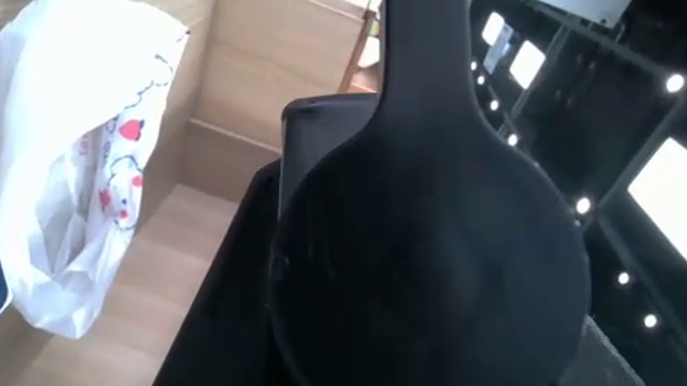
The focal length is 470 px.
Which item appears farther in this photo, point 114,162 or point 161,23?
point 114,162

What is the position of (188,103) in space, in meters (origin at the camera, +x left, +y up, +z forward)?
(0.273, 0.159, 0.827)

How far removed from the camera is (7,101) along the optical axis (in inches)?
13.27

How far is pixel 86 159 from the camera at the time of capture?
0.512 meters

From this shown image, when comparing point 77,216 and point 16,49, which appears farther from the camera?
point 77,216

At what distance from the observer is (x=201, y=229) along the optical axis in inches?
33.49

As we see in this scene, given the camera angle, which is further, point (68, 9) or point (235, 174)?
point (235, 174)

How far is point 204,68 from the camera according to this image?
840 millimetres

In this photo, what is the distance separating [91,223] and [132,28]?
0.267 meters

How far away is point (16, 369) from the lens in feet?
1.735

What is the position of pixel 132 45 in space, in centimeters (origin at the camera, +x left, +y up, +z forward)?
(16.7, 11.7, 36.8)

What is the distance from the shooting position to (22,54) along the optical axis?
33.0 centimetres

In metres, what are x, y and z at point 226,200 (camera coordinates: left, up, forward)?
(0.233, -0.014, 0.934)

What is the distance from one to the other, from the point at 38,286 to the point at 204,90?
1.699 ft

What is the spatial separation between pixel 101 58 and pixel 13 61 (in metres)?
0.059

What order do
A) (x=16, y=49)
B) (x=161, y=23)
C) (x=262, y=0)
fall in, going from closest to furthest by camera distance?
1. (x=16, y=49)
2. (x=161, y=23)
3. (x=262, y=0)

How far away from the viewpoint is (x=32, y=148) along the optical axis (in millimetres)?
347

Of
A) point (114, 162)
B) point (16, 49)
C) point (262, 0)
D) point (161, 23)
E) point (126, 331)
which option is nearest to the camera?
point (16, 49)

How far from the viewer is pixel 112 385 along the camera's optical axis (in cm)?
57.1

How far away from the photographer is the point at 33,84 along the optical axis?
0.336 m

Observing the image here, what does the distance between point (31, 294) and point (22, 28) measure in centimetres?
22.9

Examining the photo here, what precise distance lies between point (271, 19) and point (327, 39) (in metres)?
0.101

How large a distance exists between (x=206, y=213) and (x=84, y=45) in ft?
1.856
